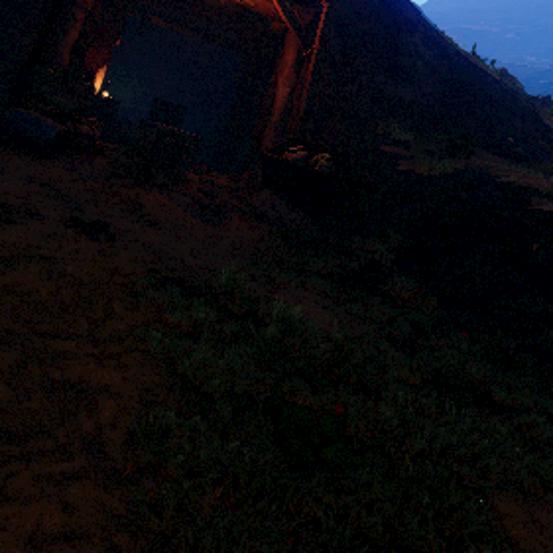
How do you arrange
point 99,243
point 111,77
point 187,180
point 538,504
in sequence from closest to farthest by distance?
point 538,504 < point 99,243 < point 187,180 < point 111,77

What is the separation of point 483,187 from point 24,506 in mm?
9254

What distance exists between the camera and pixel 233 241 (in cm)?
949

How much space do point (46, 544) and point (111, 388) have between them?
1.37 meters

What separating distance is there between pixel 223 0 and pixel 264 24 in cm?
199

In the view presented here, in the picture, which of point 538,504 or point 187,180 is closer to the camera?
point 538,504

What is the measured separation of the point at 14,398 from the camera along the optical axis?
3323mm

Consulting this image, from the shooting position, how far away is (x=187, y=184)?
11238mm

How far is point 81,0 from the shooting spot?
40.3 ft

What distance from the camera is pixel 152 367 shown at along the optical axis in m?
4.29

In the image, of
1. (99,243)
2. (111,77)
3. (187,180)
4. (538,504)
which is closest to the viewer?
(538,504)

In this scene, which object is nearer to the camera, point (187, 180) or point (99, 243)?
point (99, 243)

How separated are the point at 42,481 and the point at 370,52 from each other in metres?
14.1

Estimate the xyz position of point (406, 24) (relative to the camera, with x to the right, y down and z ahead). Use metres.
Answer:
(3.43, -6.61, 15.74)

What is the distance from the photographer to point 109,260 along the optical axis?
626 cm

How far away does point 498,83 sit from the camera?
17.5 metres

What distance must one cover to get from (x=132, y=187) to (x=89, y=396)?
6745 millimetres

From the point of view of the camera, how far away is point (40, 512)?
2603 mm

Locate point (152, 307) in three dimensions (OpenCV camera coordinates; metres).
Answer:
(-1.01, 0.22, 5.23)

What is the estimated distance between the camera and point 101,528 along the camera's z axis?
268 cm

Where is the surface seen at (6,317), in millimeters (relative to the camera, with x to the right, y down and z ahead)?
(-1749, 245, 4129)

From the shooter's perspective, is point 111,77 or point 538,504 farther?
point 111,77

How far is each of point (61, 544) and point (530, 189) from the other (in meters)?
9.36
